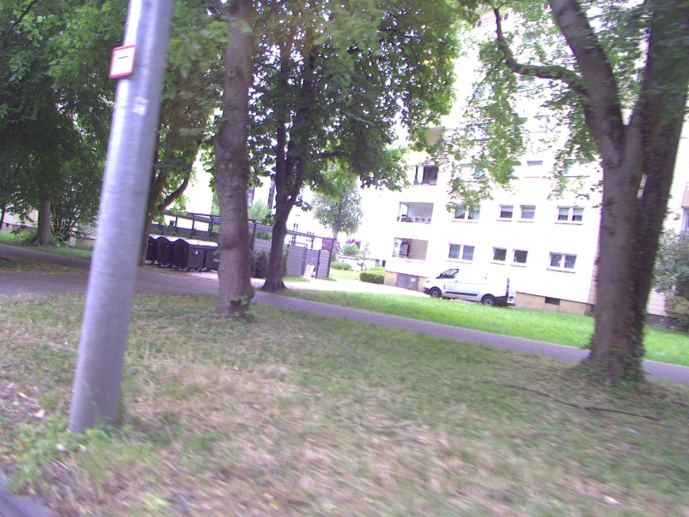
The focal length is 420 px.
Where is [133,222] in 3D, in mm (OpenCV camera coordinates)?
(-1475, -246, 2916)

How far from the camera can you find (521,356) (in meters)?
8.45

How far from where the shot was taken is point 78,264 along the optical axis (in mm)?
15839

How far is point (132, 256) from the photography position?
114 inches

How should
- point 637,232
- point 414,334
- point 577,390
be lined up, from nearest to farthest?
point 577,390 < point 637,232 < point 414,334

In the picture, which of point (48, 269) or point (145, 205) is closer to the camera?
point (145, 205)

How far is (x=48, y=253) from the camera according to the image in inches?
740

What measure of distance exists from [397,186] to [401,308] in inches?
194

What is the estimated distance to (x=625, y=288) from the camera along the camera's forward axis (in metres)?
6.58

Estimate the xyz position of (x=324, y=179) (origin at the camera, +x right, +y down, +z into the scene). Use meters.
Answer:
(-0.88, -3.35, 18.81)

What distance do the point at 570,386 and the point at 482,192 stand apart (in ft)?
26.5

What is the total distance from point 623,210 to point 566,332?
8.83m

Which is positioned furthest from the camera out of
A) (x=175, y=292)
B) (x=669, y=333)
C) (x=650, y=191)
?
(x=669, y=333)

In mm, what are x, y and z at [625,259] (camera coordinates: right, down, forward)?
(4154, 17, 6514)

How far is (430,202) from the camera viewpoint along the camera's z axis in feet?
100

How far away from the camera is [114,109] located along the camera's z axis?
2.80 meters

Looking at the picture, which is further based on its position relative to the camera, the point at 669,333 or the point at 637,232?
the point at 669,333

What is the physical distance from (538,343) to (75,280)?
12.6 meters

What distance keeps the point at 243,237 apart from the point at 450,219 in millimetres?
23664

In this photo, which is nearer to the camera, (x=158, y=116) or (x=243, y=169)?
(x=158, y=116)

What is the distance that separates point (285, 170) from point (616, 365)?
39.1 feet

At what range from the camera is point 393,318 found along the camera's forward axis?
12.3 meters

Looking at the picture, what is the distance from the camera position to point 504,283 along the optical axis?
2219 cm
